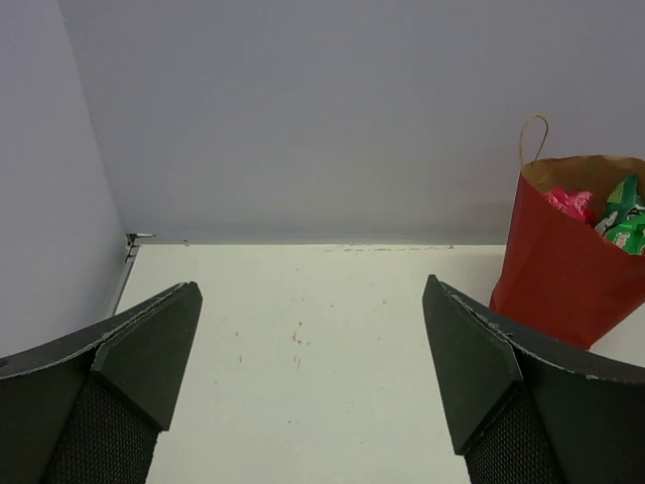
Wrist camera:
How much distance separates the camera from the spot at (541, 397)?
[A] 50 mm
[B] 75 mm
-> B
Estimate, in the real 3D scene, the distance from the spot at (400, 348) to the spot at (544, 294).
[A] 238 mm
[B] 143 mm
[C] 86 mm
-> A
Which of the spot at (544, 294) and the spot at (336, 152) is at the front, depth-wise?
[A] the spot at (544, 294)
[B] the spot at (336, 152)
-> A
